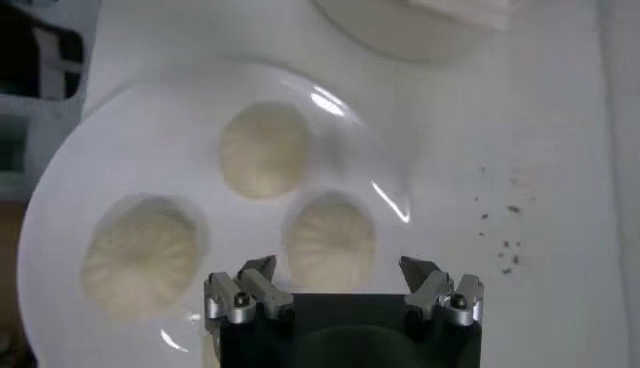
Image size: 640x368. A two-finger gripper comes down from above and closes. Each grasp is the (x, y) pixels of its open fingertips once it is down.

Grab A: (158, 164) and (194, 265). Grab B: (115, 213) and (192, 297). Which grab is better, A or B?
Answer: B

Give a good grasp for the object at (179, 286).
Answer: [[125, 209], [170, 312]]

